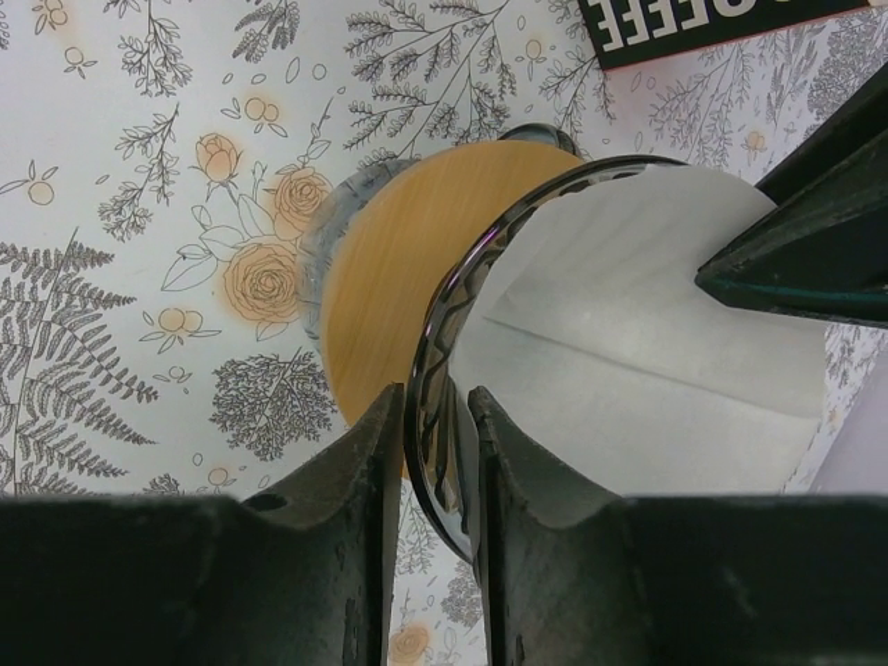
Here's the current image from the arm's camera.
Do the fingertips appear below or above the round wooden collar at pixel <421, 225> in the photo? below
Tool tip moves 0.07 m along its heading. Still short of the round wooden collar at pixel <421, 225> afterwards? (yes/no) no
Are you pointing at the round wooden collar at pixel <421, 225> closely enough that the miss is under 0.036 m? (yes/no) yes
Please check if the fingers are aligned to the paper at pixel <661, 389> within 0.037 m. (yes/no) no
